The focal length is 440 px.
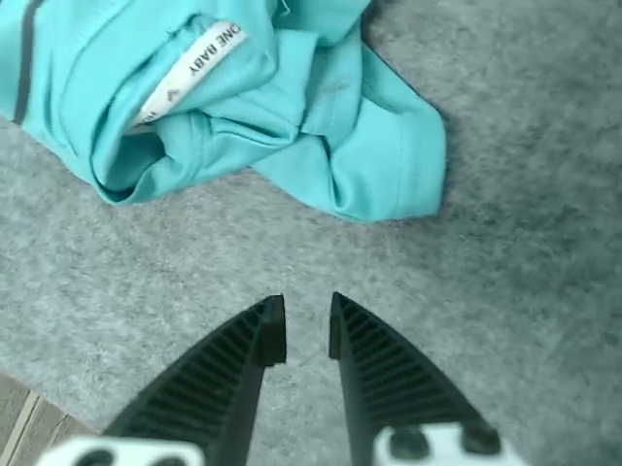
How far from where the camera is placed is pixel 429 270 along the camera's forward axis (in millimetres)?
198

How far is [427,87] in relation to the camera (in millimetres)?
190

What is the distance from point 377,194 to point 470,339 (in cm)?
8.0

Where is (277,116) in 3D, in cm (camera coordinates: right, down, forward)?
(-1.2, -4.5, 16.8)

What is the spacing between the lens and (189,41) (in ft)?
0.500

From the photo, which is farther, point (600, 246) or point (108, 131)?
point (600, 246)

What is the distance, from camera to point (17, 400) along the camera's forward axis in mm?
1016

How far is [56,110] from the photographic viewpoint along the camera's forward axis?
170 millimetres

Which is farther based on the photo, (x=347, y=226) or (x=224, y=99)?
(x=347, y=226)

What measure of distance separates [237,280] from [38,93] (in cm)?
11.4

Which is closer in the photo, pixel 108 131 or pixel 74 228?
pixel 108 131

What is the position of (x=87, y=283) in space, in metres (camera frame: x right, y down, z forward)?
(-0.115, 0.026, 0.228)

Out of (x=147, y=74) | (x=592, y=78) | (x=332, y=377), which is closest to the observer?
(x=147, y=74)

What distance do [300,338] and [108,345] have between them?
0.102 m

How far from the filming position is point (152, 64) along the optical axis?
158 mm

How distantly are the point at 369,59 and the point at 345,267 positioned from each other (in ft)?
0.304

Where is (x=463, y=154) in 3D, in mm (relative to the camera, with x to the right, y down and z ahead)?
(67, -34, 191)

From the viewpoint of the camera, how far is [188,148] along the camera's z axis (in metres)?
0.184

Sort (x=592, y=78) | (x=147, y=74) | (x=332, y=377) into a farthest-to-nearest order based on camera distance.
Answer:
(x=332, y=377) > (x=592, y=78) > (x=147, y=74)

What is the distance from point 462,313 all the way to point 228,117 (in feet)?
0.435

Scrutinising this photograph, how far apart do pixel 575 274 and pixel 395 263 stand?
0.249ft

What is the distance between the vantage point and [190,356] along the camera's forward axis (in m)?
0.103

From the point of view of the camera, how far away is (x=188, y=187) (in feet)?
0.700
